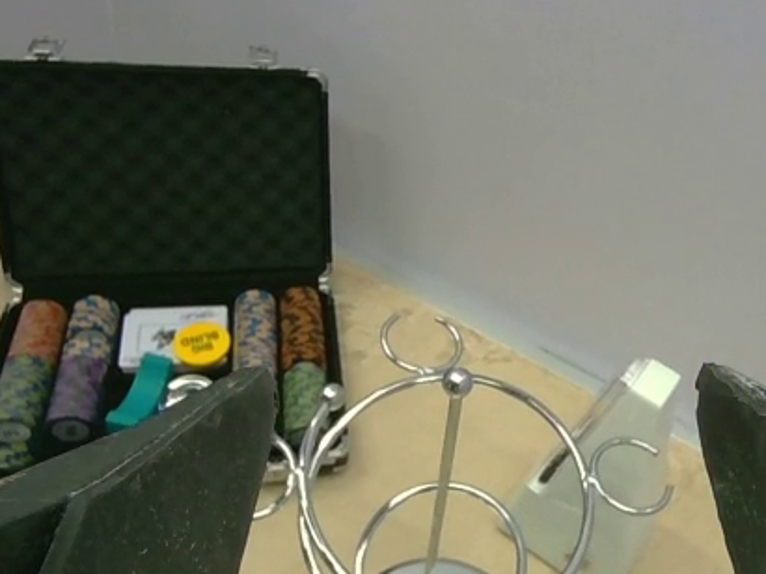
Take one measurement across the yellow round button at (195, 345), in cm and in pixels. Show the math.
Physical size ~ 4.9 cm
Edge pixels: (174, 345), (230, 345)
Apparent size = 230 - 174 = 56 px
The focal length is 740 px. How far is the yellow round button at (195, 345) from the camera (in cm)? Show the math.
Distance from the camera = focal length * physical size / apparent size = 740 * 4.9 / 56 = 64.8 cm
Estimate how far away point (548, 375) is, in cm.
75.4
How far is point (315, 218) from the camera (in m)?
0.74
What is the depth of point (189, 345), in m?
0.67
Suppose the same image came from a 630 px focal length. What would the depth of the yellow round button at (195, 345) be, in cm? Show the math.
Distance from the camera = focal length * physical size / apparent size = 630 * 4.9 / 56 = 55.1 cm
